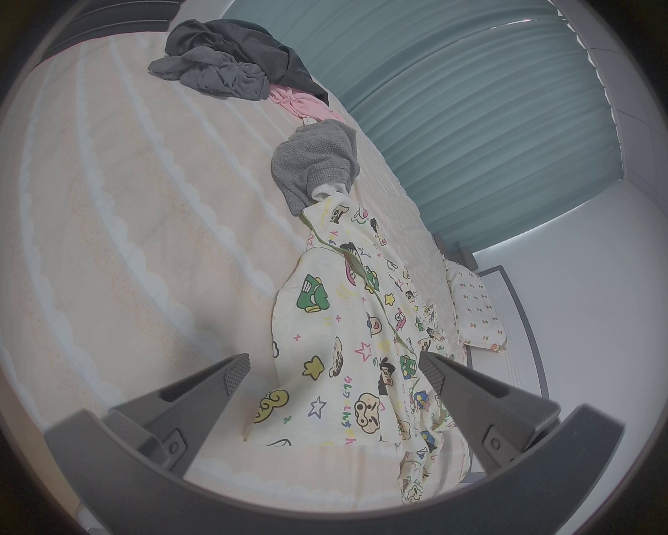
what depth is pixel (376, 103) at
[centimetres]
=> 100.4
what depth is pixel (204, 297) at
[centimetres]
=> 12.5
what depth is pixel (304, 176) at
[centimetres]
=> 23.2
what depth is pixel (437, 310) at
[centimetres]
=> 63.3
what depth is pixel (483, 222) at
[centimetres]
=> 134.1
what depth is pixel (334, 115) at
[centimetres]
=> 42.3
